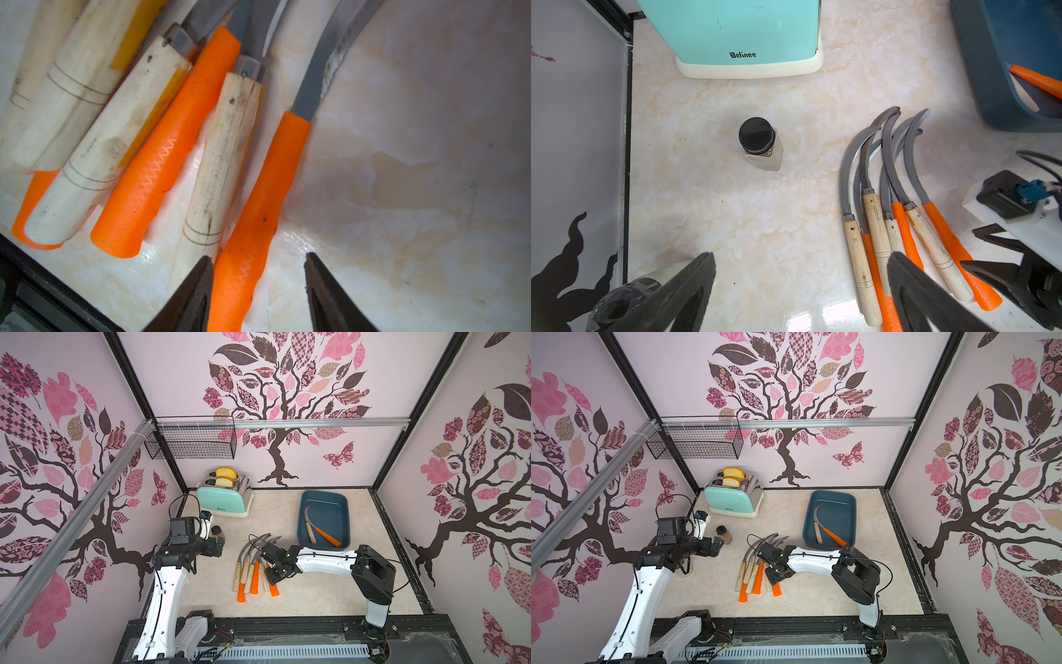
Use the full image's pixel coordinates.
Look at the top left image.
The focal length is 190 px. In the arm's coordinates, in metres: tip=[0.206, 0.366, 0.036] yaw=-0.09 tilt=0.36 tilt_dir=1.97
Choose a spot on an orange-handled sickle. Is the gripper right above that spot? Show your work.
Orange-handled sickle: pixel (267, 187)
Going straight down, the gripper lands at: (264, 251)
Offset right in the picture: about 0.001 m
Offset up in the picture: about 0.036 m
Picture right, in the arm's axes = (cos(yaw), sin(yaw)) = (cos(-0.09), sin(-0.09)) = (0.996, -0.090)
Picture up, in the arm's axes = (-sin(yaw), cos(yaw)) = (0.090, 0.996)
Move = offset right * picture right + offset up * picture up = 0.001 * (0.996, -0.090) + 0.036 * (0.090, 0.996) = (0.004, 0.036) m
New position = tip + move = (0.206, 0.366) + (0.004, 0.036) = (0.210, 0.402) m
Distance to move = sqrt(0.004^2 + 0.036^2) = 0.036 m
Lined up (within 0.02 m)? 0.036 >= 0.02, so no
